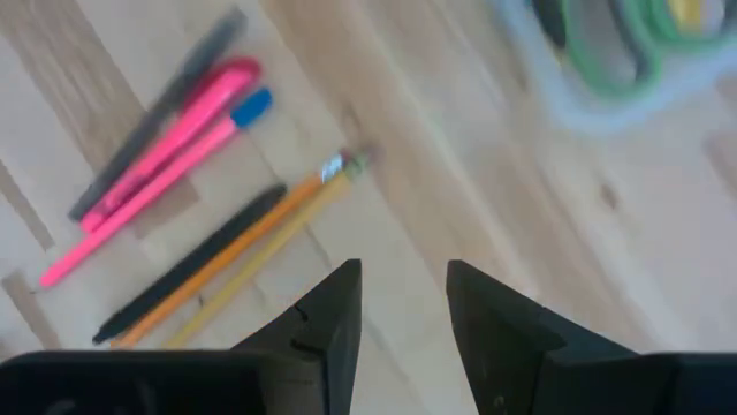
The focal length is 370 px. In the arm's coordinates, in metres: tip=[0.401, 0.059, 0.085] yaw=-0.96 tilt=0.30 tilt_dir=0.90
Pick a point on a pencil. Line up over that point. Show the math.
Pencil: at (308, 188)
Going straight down, the gripper lands at: (404, 231)
Error right in the picture ≈ -0.054 m
Error up in the picture ≈ 0.023 m
Picture right, in the arm's axes = (cos(yaw), sin(yaw)) = (cos(-0.96), sin(-0.96)) = (0.574, -0.819)
Picture up, in the arm's axes = (-sin(yaw), cos(yaw)) = (0.819, 0.574)
Move = error right × picture right + error up × picture up = -0.054 × (0.574, -0.819) + 0.023 × (0.819, 0.574) = (-0.012, 0.057) m
New position = tip + move = (0.401, 0.059) + (-0.012, 0.057) = (0.389, 0.116) m
Length of the move = √((-0.012)² + 0.057²) = 0.058 m
Lined up to begin with (within 0.02 m)? 0.058 ≥ 0.02, so no
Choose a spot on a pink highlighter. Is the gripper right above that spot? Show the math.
Pink highlighter: at (232, 78)
Going straight down, the gripper lands at: (404, 231)
Error right in the picture ≈ -0.092 m
Error up in the picture ≈ 0.080 m
Picture right, in the arm's axes = (cos(yaw), sin(yaw)) = (cos(-0.96), sin(-0.96)) = (0.574, -0.819)
Picture up, in the arm's axes = (-sin(yaw), cos(yaw)) = (0.819, 0.574)
Move = error right × picture right + error up × picture up = -0.092 × (0.574, -0.819) + 0.080 × (0.819, 0.574) = (0.013, 0.121) m
New position = tip + move = (0.401, 0.059) + (0.013, 0.121) = (0.414, 0.180) m
Length of the move = √(0.013² + 0.121²) = 0.122 m
Lined up (within 0.02 m)? 0.122 ≥ 0.02, so no
